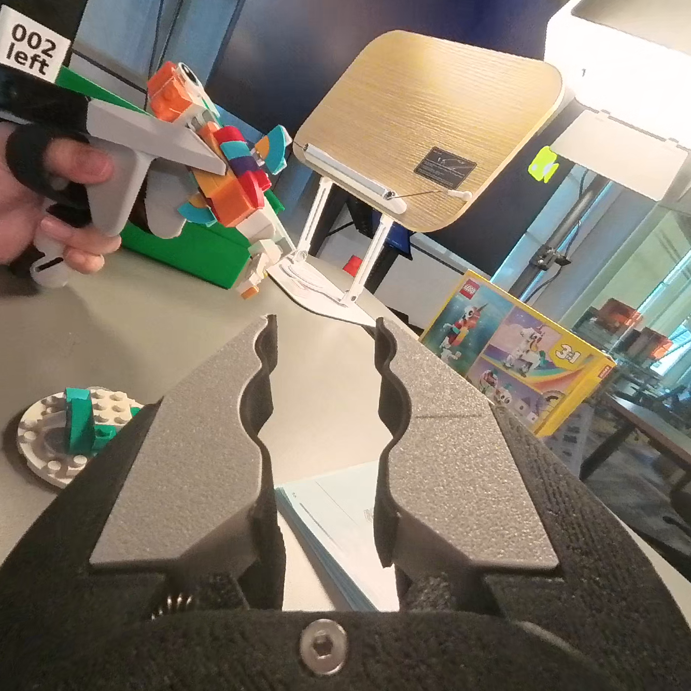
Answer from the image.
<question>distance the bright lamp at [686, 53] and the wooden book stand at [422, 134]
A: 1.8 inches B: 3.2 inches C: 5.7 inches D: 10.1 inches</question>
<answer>D</answer>
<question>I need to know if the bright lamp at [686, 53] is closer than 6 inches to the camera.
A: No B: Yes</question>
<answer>A</answer>
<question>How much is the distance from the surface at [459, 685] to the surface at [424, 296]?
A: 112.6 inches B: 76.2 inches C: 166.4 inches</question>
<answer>C</answer>
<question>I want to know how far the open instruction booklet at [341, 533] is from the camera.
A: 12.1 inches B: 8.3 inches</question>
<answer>B</answer>
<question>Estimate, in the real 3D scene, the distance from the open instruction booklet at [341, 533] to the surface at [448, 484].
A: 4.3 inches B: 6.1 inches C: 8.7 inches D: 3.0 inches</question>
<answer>B</answer>
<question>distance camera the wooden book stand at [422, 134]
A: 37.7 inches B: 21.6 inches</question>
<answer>B</answer>
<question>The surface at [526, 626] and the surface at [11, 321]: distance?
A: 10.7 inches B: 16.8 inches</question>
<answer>A</answer>
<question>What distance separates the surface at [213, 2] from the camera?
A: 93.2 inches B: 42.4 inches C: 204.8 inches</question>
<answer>A</answer>
